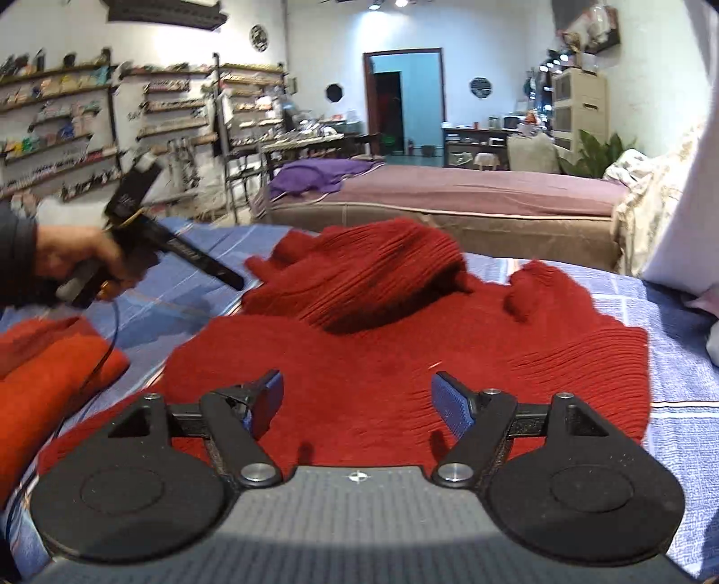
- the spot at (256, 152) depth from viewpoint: 3.55 metres
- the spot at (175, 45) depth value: 2.32 metres
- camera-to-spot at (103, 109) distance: 1.84 metres
